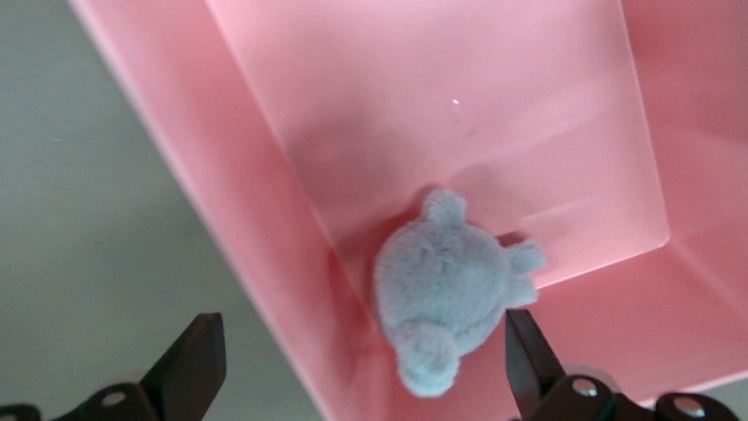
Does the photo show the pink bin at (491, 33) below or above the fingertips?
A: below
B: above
B: above
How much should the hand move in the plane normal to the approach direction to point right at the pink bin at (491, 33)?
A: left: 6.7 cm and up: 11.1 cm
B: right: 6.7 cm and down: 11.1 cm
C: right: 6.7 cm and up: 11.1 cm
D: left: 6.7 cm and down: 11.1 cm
C: right: 6.7 cm and up: 11.1 cm
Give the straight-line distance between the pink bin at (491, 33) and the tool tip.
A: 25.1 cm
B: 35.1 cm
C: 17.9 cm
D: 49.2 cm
C: 17.9 cm
